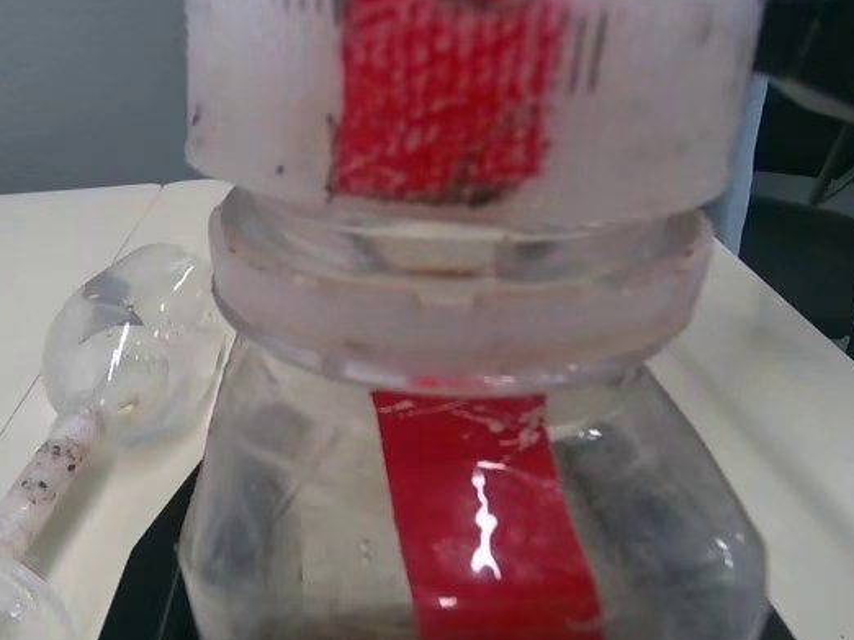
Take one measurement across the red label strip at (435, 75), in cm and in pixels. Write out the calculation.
Physical span ≈ 2.3 cm
Edge pixels: (345, 69), (552, 83)
Span in the image = √((552 − 345)² + (83 − 69)²) = 207 px
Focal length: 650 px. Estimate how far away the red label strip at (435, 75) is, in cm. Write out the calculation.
Distance from the camera = focal length × physical span / span in the image = 650 × 2.3 / 207 = 7.2 cm
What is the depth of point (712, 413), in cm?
28.3
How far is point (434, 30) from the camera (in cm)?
6.7
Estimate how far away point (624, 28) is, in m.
0.069
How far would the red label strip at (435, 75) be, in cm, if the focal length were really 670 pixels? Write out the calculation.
Distance from the camera = focal length × physical span / span in the image = 670 × 2.3 / 207 = 7.4 cm
